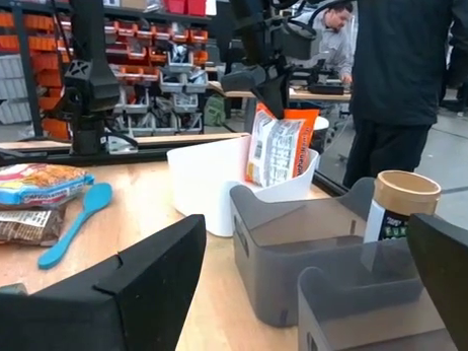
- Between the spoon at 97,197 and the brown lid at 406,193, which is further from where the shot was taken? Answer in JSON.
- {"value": "spoon"}
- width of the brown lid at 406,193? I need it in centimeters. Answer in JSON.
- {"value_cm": 5.5}
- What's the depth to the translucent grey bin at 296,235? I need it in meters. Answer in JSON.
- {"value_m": 0.413}
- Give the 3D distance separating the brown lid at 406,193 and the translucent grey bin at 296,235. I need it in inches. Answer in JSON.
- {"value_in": 6.4}
